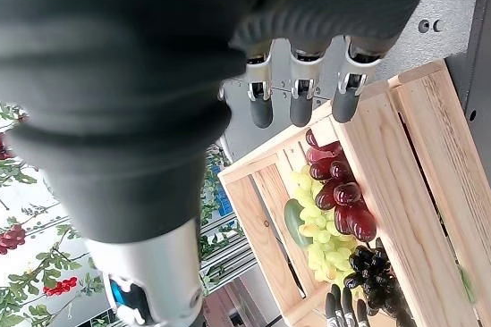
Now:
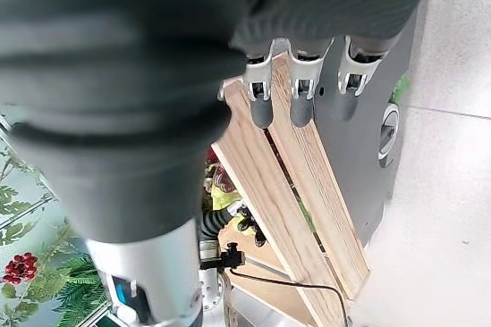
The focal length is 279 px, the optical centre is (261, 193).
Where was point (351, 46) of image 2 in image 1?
on the gripper
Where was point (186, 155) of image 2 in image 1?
on the gripper
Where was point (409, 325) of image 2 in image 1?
out of view
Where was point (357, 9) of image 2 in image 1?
on the gripper
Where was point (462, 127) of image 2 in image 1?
out of view
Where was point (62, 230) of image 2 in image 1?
hidden
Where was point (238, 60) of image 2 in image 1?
on the gripper
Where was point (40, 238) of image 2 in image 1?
hidden
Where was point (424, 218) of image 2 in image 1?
out of view
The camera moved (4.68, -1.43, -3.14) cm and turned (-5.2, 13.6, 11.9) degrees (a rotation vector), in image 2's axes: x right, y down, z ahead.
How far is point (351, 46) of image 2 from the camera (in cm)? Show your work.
In image 1: it moves with the camera, so can't triangulate
Depth by eye: about 11.5 cm
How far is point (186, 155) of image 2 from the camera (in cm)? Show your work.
In image 1: it moves with the camera, so can't triangulate
Depth by eye: about 6.1 cm
